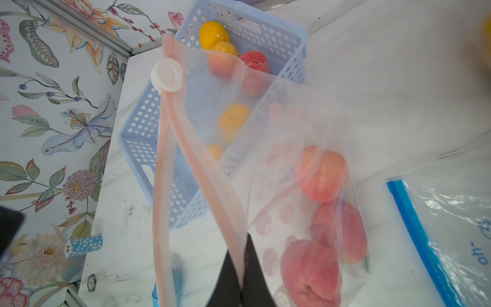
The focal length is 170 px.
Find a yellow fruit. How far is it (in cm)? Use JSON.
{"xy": [212, 34], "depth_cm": 32.8}
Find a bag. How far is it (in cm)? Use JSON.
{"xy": [442, 195], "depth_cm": 19.4}
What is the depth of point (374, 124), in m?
0.234
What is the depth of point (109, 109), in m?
0.607
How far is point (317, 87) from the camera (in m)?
0.278
